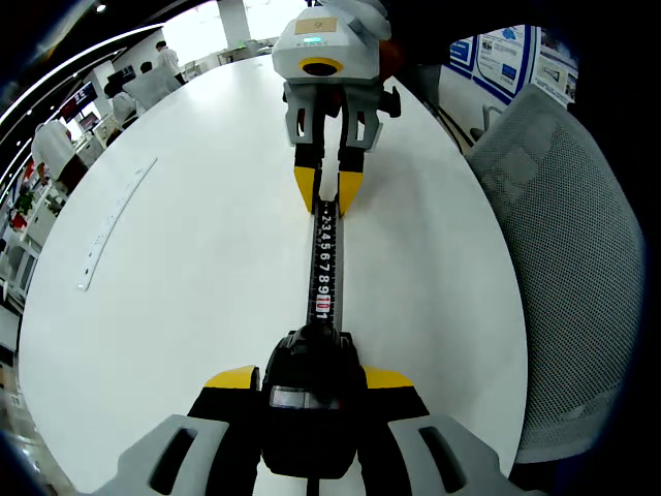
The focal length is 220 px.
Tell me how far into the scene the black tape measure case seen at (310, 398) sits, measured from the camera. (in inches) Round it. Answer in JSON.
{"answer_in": 3}
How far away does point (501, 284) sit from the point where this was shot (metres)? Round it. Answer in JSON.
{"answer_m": 0.17}
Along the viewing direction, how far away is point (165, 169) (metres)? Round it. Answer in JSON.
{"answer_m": 0.31}
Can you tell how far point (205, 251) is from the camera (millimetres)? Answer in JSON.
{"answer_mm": 211}
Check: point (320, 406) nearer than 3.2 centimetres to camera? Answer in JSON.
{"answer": false}
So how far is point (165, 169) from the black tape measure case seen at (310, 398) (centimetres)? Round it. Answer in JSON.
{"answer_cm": 44}
